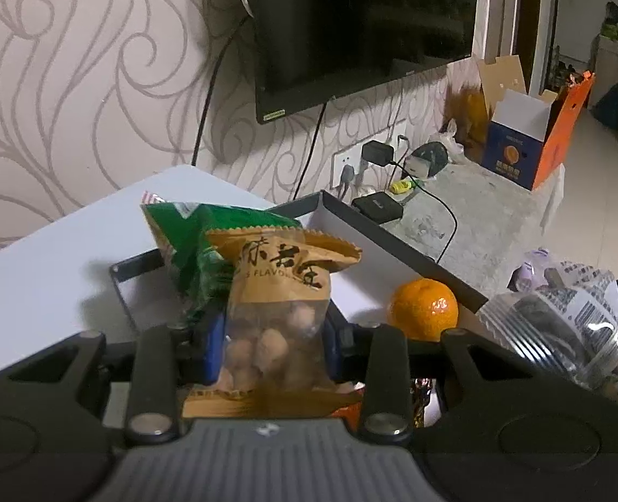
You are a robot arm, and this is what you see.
**Question:** Estimate the distance that separates the tray at pixel (x=377, y=239) and the brown packet at pixel (x=275, y=311). [millimetres] Answer in JSON.
**Answer:** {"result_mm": 161}

**Question:** Would you say the brown packet at pixel (x=275, y=311) sits under 56 mm away from the camera? Answer in JSON.
**Answer:** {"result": false}

**Question:** distance from camera to the spot at (x=510, y=72)? [millimetres] Answer in JSON.
**Answer:** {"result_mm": 1228}

